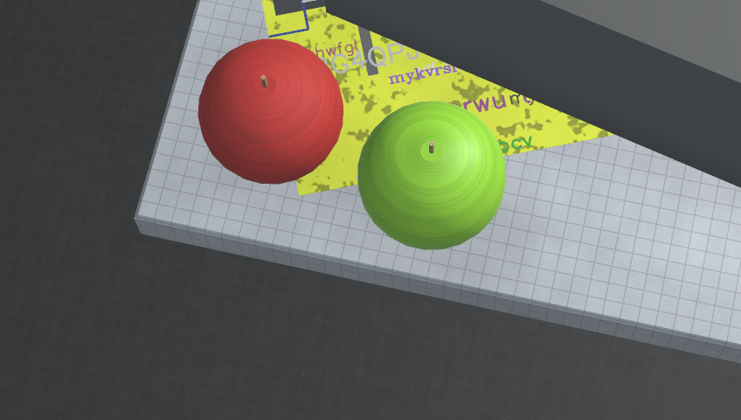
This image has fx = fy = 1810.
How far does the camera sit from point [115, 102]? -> 1.870 meters
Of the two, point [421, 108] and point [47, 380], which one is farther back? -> point [47, 380]
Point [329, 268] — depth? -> 0.963 meters
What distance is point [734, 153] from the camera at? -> 0.918 meters
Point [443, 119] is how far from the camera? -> 0.900 meters
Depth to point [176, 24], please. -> 1.897 meters
